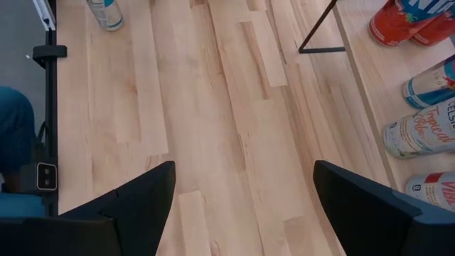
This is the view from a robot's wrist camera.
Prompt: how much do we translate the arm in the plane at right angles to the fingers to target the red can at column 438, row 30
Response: Right: 31.9 centimetres, up: 7.4 centimetres.

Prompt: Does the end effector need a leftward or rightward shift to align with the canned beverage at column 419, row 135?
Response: Right.

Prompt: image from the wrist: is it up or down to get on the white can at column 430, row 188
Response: Down.

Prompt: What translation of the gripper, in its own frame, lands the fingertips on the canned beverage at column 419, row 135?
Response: Right: 22.2 centimetres, down: 4.7 centimetres, forward: 15.8 centimetres.

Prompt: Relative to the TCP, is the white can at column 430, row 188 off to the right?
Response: Yep.

